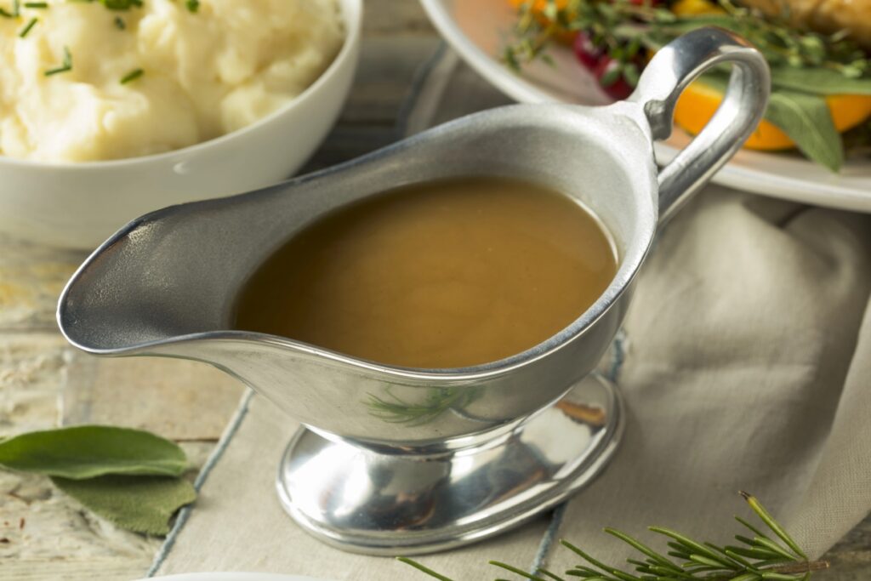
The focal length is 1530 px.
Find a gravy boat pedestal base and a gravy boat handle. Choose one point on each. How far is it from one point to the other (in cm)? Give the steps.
Gravy boat pedestal base: at (448, 478), depth ≈ 41.8 cm
Gravy boat handle: at (722, 122), depth ≈ 42.5 cm
Offset in the image plane ≈ 12.4 cm
Depth offset = 42.5 - 41.8 = 0.7 cm
Total distance = √(offset in the image plane² + depth offset²) = √(12.4² + 0.7²) = 12.4 cm
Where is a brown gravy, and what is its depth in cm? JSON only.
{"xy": [435, 275], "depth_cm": 41.6}
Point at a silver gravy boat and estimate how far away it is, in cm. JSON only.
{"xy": [424, 415], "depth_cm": 38.5}
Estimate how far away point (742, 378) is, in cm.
45.4
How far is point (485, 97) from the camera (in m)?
0.586
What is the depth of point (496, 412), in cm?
39.2
